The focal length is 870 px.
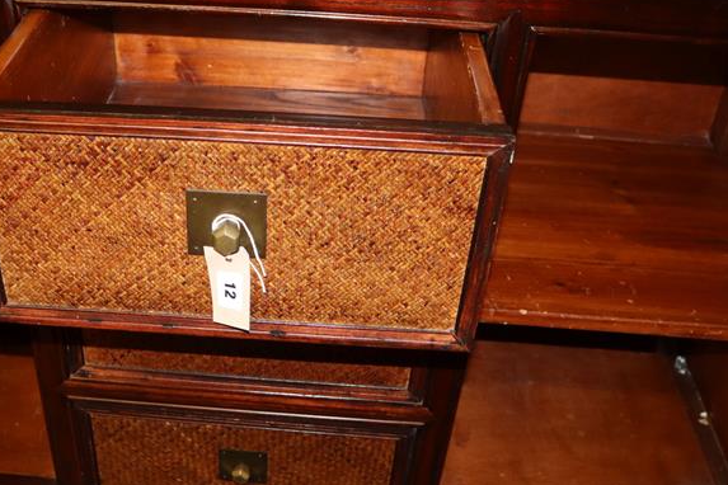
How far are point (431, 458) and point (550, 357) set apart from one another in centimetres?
46

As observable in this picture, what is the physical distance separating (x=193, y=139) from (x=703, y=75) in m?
0.86

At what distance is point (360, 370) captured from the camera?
101cm

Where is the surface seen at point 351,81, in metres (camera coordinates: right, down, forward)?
(-0.02, -0.22, 1.21)

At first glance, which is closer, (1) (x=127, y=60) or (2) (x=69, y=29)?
(2) (x=69, y=29)

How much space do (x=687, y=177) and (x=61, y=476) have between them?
91 centimetres

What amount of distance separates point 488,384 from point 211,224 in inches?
30.8

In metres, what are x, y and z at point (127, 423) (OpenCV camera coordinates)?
(-0.29, 0.22, 1.04)

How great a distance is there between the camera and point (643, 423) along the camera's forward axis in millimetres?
1336

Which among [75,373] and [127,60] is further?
[127,60]

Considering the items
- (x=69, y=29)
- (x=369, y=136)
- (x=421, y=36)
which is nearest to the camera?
(x=369, y=136)

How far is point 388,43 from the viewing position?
1177 mm

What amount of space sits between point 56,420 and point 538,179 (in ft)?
2.25

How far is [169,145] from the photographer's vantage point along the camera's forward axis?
0.67 meters

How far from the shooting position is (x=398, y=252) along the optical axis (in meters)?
0.73

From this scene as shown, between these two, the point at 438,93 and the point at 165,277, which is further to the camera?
the point at 438,93

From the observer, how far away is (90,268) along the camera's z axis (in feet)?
2.42

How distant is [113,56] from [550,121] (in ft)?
2.05

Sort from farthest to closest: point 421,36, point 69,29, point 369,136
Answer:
point 421,36 → point 69,29 → point 369,136

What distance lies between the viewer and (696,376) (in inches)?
54.7

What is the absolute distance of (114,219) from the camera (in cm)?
71

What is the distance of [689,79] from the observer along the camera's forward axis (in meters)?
1.27

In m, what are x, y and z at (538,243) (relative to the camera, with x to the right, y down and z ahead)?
(0.20, 0.00, 1.05)
